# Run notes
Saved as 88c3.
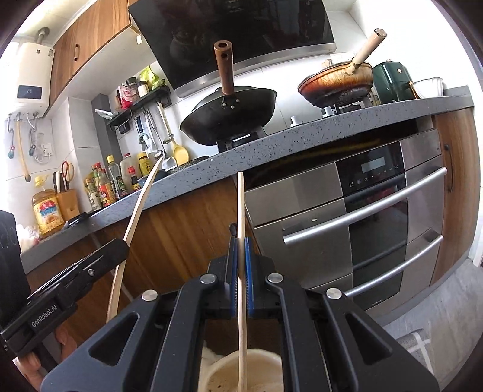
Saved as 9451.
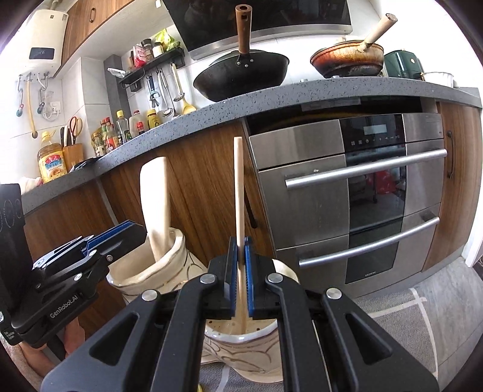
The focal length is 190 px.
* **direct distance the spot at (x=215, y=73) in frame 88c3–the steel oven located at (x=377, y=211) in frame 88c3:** 34.4 inches
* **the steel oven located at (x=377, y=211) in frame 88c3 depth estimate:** 11.7 inches
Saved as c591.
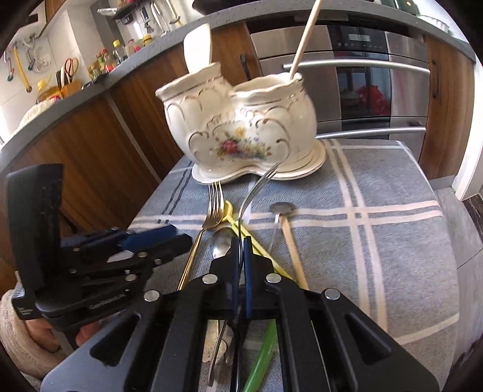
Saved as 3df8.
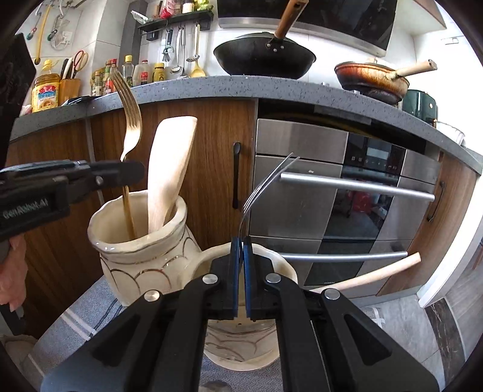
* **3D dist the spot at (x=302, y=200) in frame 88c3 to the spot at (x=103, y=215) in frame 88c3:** 18.8 inches
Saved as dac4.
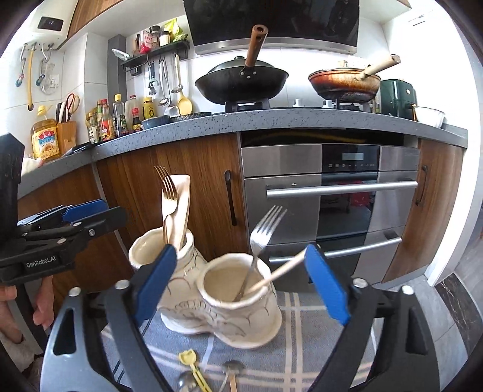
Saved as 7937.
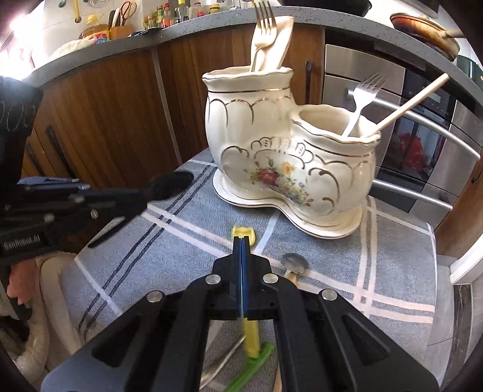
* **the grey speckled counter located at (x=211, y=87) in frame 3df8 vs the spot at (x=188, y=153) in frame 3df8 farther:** the grey speckled counter located at (x=211, y=87) in frame 3df8
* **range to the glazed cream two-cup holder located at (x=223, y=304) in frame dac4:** 6.1 inches
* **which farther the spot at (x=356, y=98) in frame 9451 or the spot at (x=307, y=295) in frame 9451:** the spot at (x=356, y=98) in frame 9451
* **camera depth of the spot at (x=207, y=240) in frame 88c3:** 15.5 inches
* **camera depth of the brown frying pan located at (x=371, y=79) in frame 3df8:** 15.7 inches
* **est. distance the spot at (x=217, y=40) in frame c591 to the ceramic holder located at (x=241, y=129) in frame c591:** 14.3 inches
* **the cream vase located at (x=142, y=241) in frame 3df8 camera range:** 3.8 inches
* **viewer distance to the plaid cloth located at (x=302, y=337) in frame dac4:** 7.8 inches
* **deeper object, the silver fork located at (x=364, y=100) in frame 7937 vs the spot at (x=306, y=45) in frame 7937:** the spot at (x=306, y=45) in frame 7937
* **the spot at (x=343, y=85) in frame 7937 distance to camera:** 12.4 inches
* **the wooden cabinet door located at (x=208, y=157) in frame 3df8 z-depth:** 15.5 inches
